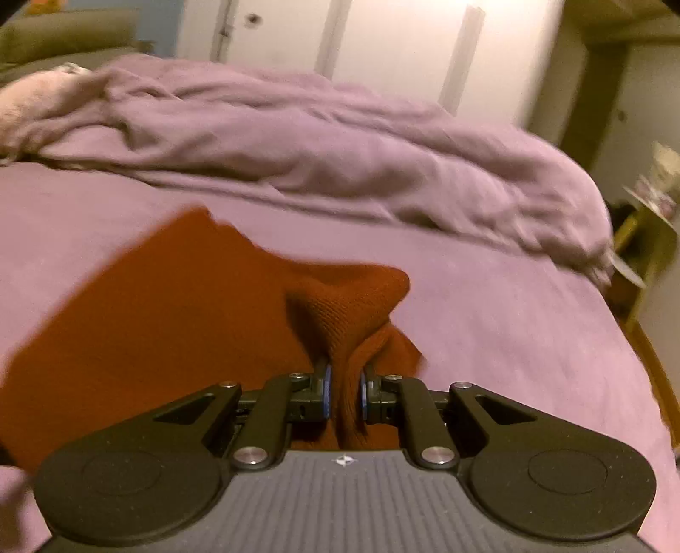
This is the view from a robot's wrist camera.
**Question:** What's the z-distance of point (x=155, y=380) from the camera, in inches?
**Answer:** 5.6 inches

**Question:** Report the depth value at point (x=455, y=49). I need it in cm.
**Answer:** 140.9 centimeters

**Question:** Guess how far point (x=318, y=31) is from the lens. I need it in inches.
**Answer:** 59.3 inches

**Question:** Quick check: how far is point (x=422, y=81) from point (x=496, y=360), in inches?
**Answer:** 74.9 inches

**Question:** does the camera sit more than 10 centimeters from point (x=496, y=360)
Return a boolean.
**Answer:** True

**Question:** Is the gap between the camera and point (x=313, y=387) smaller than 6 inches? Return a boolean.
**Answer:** True

